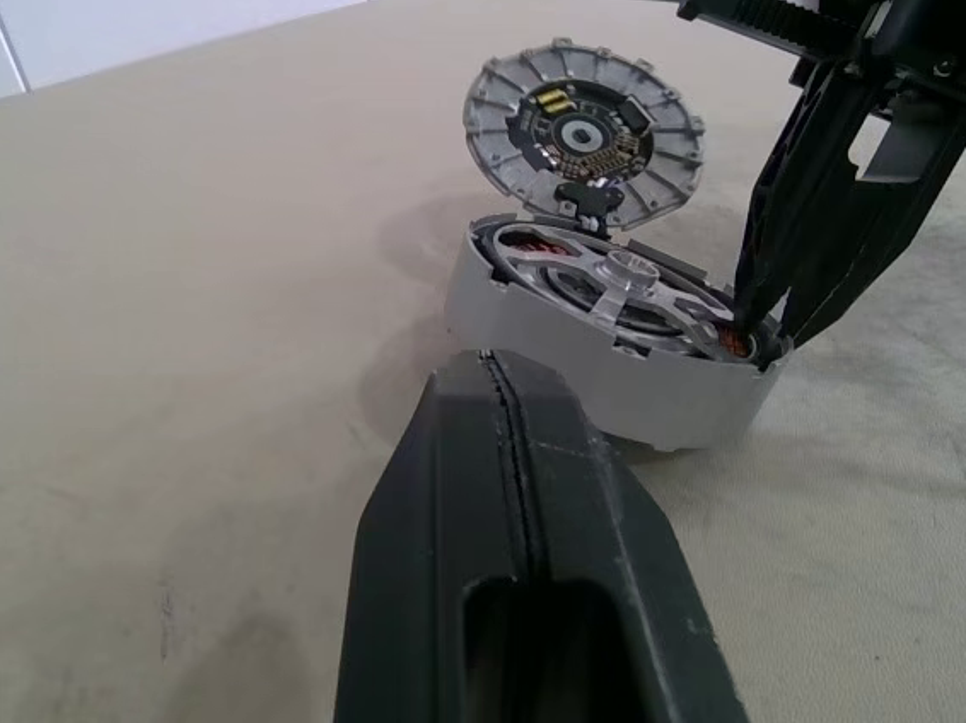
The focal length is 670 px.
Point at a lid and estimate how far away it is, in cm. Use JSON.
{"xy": [577, 133], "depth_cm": 21.7}
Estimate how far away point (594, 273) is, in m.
0.17
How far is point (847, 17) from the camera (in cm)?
16.7
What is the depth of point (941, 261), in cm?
25.3
